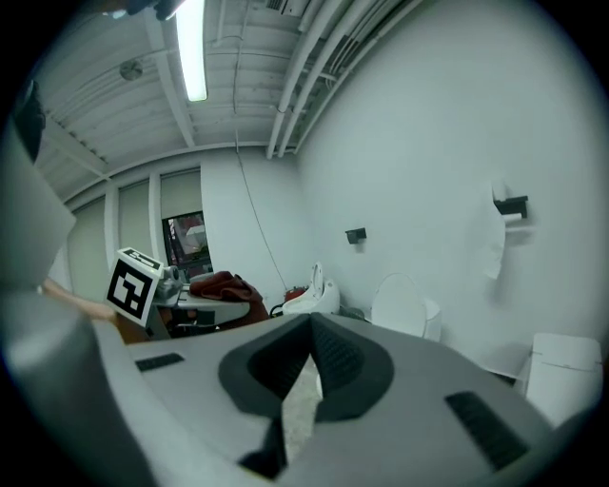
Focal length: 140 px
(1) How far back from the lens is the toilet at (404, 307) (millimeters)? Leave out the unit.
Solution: 645
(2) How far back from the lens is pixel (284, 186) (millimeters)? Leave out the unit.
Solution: 2230
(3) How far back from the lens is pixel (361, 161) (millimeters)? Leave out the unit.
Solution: 1119
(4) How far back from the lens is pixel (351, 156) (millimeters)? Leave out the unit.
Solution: 1198
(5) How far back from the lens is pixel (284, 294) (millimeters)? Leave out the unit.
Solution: 2094
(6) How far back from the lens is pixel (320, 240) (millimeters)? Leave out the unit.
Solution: 2078
